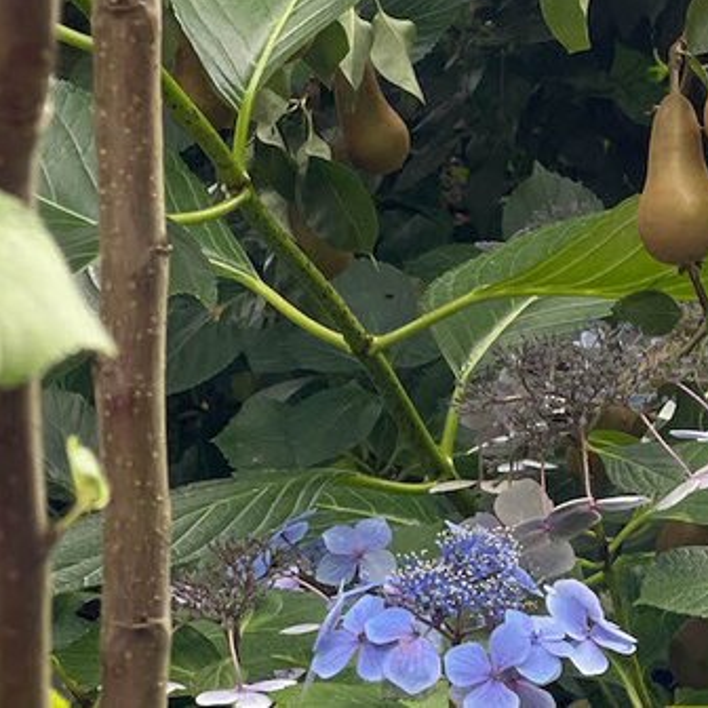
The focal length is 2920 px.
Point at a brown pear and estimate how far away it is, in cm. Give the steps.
Position in the image: (679, 188)
Edges: (673, 91), (683, 266)
Span in pixels = sqrt((683 - 673)^2 + (266 - 91)^2) = 175 px
Physical span: about 10.7 cm
Depth = focal length * physical span / span in pixels = 2920 * 10.7 / 175 = 178.5 cm
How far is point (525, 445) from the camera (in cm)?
182.5
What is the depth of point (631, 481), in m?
1.834
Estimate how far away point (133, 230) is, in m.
1.036
